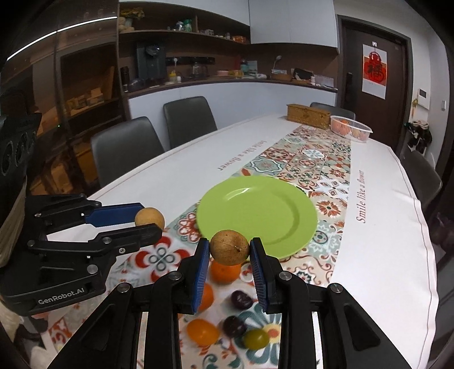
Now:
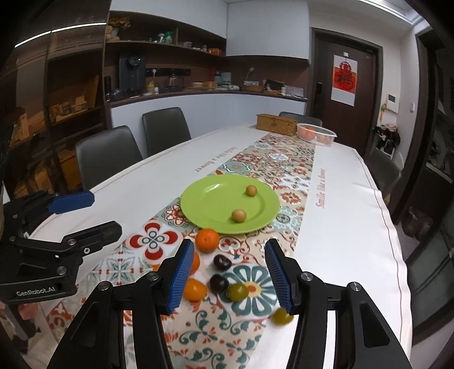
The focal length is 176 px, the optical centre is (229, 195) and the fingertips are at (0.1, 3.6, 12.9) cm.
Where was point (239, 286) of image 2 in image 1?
[260, 334]
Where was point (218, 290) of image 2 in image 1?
[233, 334]
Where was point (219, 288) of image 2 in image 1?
[235, 332]
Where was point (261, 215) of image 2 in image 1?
[294, 234]
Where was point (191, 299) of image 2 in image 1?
[199, 343]
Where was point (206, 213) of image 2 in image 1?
[227, 227]
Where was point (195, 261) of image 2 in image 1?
[207, 298]
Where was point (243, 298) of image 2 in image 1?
[263, 347]
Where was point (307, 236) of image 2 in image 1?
[346, 262]
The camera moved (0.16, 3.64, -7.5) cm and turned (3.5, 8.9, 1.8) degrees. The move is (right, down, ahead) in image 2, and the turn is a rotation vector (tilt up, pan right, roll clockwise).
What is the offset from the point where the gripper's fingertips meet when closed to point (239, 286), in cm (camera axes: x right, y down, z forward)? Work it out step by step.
In image 1: (260, 334)
Lens distortion: too large to triangulate
Estimated depth ≈ 21.0 cm
Right of the camera ≈ 1.4 cm
Down from the camera ≈ 12.1 cm
Offset = (right, down, depth) - fingertips = (1.4, 12.1, 21.0) - (0.1, 3.6, 12.9) = (1.3, 8.5, 8.1) cm
Between the fingers? no
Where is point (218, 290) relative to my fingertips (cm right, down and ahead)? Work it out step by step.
In image 1: (233, 334)
Lens distortion: too large to triangulate
Estimated depth ≈ 21.3 cm
Right of the camera ≈ -1.5 cm
Down from the camera ≈ 12.9 cm
Offset = (right, down, depth) - fingertips = (-1.5, 12.9, 21.3) - (0.1, 3.6, 12.9) = (-1.6, 9.3, 8.4) cm
Between the fingers? no
